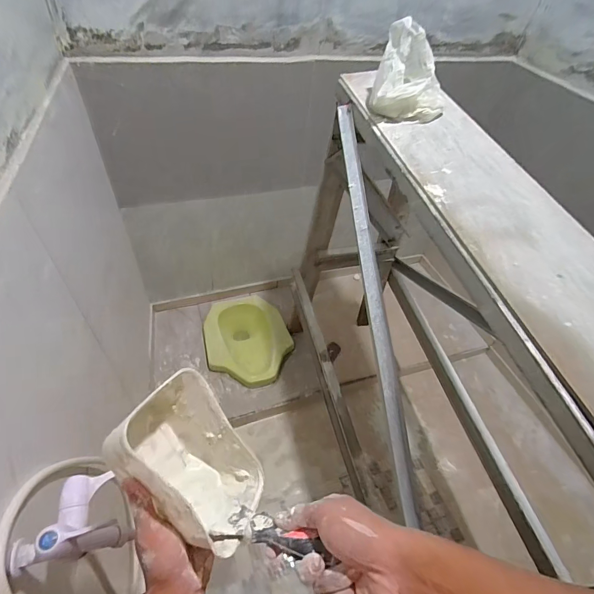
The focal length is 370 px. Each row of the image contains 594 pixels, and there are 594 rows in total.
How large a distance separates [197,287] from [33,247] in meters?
1.12

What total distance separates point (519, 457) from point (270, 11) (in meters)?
1.82

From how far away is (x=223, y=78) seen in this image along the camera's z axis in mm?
1197

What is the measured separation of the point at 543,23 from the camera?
4.395 ft

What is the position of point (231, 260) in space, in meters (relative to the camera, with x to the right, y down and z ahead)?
(-0.305, -0.170, 1.722)

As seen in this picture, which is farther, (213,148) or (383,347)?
(213,148)

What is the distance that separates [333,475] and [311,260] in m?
0.75

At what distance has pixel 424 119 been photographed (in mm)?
742

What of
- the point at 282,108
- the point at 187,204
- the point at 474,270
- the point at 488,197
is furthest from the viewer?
the point at 187,204

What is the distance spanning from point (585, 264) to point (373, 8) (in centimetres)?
107.3

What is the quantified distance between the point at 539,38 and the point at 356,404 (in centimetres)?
156.6

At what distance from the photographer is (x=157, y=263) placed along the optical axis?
1.56 metres

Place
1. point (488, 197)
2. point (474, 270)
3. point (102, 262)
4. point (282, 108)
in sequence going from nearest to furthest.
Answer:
1. point (474, 270)
2. point (488, 197)
3. point (102, 262)
4. point (282, 108)

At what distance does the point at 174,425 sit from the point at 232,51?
112.7 centimetres

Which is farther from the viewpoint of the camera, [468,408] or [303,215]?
[303,215]

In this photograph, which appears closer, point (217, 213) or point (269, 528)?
point (269, 528)

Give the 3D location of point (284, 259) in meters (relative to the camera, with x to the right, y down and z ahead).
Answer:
(-0.060, -0.178, 1.761)

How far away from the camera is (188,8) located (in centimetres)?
101.3

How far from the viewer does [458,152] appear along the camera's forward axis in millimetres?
695

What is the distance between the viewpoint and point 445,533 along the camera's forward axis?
48.13 inches

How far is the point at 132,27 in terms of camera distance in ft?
3.27

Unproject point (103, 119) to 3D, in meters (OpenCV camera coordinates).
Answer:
(-0.589, -0.541, 1.122)

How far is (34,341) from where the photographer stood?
0.59 meters
